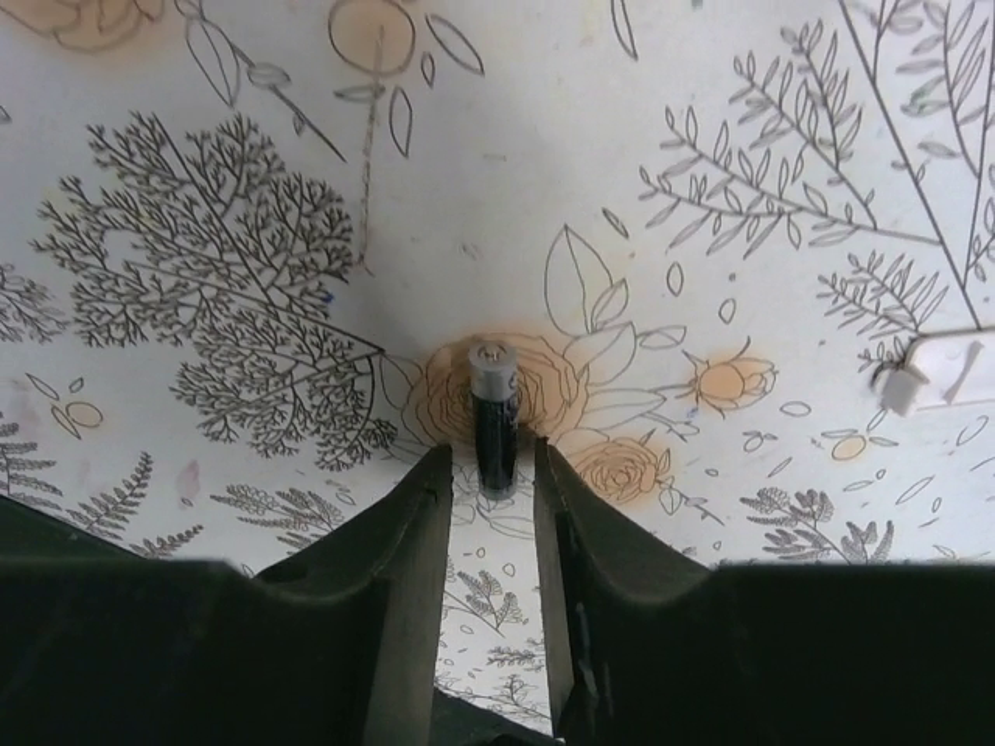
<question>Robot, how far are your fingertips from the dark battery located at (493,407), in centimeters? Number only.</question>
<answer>2.0</answer>
